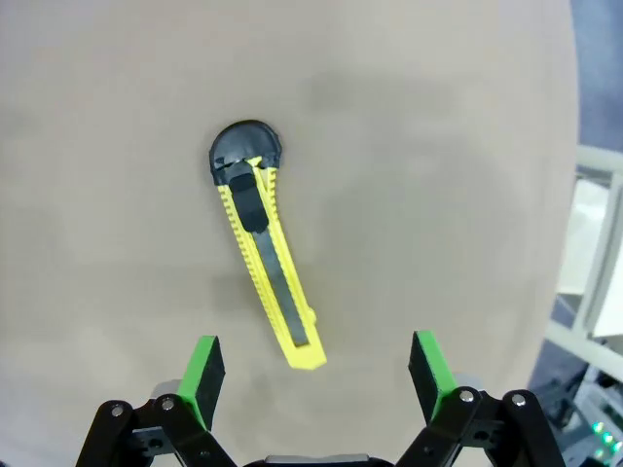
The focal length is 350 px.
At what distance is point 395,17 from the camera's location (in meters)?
0.163

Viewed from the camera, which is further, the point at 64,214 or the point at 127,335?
the point at 127,335

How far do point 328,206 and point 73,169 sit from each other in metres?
0.151

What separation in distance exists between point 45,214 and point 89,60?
0.319 ft

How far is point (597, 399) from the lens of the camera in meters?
1.342

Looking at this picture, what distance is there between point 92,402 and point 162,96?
0.225 metres

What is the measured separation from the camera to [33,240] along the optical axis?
179 mm

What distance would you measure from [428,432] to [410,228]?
0.438ft

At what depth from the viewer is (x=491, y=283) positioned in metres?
0.212

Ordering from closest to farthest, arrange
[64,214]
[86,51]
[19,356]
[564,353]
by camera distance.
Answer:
[86,51], [64,214], [19,356], [564,353]

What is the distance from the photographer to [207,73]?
0.165m

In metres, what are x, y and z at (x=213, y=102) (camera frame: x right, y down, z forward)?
(-0.051, -0.072, 0.169)

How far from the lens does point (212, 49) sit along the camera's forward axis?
0.529 ft

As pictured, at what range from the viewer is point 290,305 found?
195 millimetres

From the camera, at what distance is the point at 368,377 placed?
0.223 m

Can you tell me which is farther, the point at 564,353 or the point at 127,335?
the point at 564,353

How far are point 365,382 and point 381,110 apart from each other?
0.565 feet

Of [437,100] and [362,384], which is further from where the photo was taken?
[362,384]

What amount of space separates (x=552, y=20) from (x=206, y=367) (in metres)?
0.285

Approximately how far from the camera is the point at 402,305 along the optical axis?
0.688 feet

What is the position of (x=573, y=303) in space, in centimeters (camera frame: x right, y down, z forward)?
(71.5, 17.2, 76.7)

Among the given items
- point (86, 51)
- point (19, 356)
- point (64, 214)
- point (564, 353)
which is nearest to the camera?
point (86, 51)

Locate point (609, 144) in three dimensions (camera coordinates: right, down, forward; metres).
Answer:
(1.304, -0.420, 1.105)
